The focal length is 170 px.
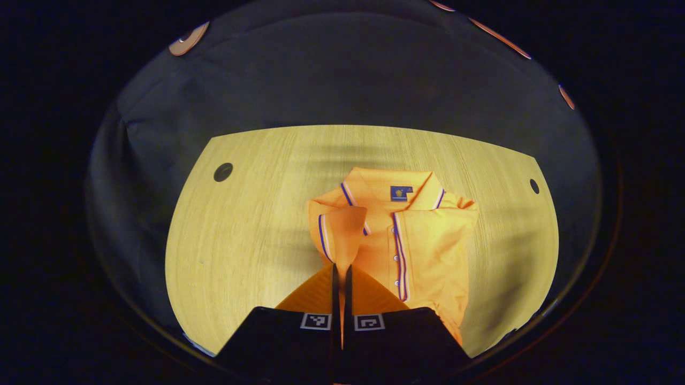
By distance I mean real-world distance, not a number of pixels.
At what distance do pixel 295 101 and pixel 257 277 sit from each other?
0.402 m

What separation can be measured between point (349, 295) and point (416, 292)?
0.178 m

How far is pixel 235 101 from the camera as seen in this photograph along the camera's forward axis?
0.963 ft

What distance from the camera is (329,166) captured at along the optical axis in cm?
33.4

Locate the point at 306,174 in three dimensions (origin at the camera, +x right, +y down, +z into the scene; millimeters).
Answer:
(-72, -50, 330)

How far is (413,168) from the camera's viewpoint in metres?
0.320

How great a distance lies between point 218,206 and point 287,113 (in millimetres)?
291

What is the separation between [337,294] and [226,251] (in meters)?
0.284

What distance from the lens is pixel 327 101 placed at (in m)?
0.307

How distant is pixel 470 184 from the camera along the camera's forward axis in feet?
0.954

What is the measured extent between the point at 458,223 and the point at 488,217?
0.322 feet

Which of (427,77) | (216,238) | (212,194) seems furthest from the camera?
(212,194)

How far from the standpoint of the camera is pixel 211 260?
0.829 ft

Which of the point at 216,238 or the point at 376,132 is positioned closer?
the point at 216,238

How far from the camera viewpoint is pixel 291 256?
25.6 cm

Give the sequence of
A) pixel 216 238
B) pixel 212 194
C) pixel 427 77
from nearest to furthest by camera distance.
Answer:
1. pixel 427 77
2. pixel 216 238
3. pixel 212 194

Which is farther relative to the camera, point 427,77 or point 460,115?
point 460,115

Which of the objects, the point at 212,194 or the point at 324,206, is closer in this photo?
the point at 324,206

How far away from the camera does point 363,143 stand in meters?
0.358

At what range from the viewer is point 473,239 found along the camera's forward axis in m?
0.238

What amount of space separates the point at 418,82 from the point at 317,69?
0.186m

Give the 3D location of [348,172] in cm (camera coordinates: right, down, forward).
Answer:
(1.2, -5.3, 32.5)

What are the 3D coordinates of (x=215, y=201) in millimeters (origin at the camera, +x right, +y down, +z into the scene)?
(-294, 13, 318)
